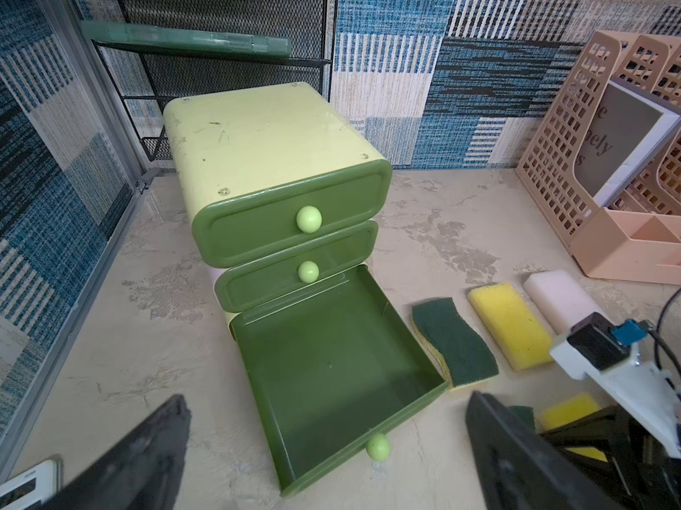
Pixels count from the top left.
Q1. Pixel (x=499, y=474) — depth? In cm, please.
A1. about 8.2 centimetres

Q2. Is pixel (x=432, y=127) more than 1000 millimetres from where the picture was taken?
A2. no

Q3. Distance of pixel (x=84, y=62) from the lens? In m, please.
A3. about 0.454 metres

